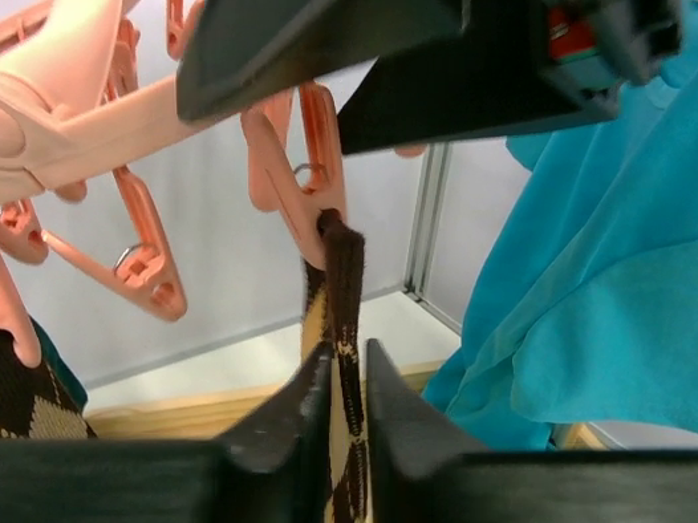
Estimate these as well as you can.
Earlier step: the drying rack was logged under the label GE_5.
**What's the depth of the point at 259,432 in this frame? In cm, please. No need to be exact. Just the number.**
8

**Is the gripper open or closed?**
The gripper's fingers look nearly closed, with a small gap between the tips.

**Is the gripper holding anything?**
No, nothing visible

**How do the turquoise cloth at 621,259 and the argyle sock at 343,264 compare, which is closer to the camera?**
argyle sock

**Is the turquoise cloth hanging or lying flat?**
Hanging

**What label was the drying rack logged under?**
The drying rack was logged under the label GE_5.

